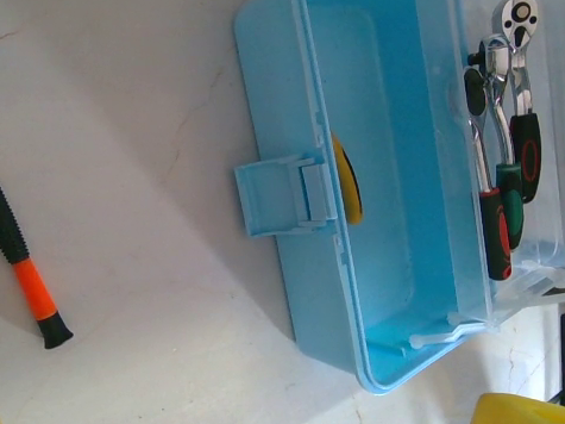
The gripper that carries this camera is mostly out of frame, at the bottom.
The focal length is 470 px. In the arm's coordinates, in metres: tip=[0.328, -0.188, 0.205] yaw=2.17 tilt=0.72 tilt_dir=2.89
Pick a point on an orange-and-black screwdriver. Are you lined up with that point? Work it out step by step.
Orange-and-black screwdriver: at (11, 259)
Where the gripper would land if lowered straight down: (49, 316)
Offset right in the image ≈ -0.018 m
Offset up in the image ≈ 0.030 m
Image right, in the arm's axes = (cos(yaw), sin(yaw)) = (cos(2.17), sin(2.17)) = (-0.564, 0.826)
Image up, in the arm's axes = (-sin(yaw), cos(yaw)) = (-0.826, -0.564)
Move = offset right × image right + offset up × image up = -0.018 × (-0.564, 0.826) + 0.030 × (-0.826, -0.564) = (-0.015, -0.032) m
Goal = tip + move = (0.328, -0.188) + (-0.015, -0.032) = (0.313, -0.220) m
Distance to move = √((-0.015)² + (-0.032)²) = 0.035 m
Lined up (within 0.02 m)? 0.035 ≥ 0.02, so no
